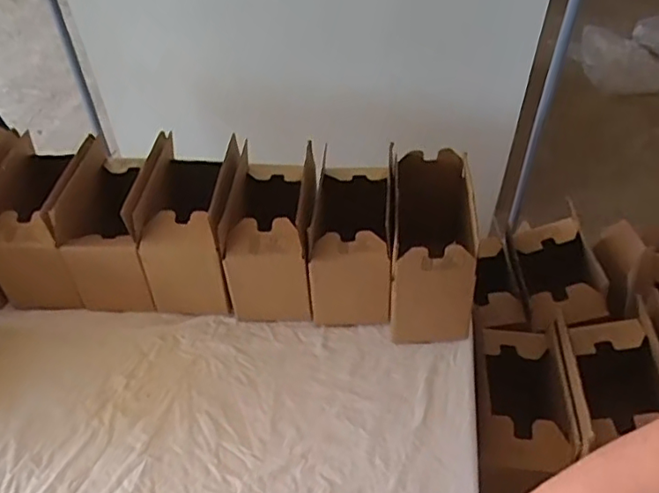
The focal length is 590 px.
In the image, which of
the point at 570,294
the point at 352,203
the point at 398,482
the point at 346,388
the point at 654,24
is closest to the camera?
the point at 398,482

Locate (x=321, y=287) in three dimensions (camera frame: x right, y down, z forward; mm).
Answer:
(-11, 54, 787)

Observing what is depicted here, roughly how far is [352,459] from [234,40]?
2.364 feet

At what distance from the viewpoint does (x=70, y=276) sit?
0.818 meters

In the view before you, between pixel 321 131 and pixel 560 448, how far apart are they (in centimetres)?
71.3

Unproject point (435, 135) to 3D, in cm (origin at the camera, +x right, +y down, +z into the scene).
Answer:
(21.5, -22.6, 120.2)

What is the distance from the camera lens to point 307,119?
3.822ft

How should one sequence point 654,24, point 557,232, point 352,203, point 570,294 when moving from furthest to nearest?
point 654,24 → point 557,232 → point 570,294 → point 352,203

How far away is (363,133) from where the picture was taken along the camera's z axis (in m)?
1.152

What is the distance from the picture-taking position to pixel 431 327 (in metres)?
0.793

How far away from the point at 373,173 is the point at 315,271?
0.586 ft

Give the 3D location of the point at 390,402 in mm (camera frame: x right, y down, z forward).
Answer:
(78, 198, 751)

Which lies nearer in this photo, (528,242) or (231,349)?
(231,349)

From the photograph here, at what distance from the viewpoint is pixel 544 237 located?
1.094 meters

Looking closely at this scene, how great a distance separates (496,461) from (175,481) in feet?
1.344

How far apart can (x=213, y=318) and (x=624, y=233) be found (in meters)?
0.917

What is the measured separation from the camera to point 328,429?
730mm

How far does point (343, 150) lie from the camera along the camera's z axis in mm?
1210

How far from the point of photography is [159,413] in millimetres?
750

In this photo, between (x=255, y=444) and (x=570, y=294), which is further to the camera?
(x=570, y=294)

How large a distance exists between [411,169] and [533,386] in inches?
14.21

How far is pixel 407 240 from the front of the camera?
942mm

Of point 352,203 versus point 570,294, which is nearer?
point 352,203
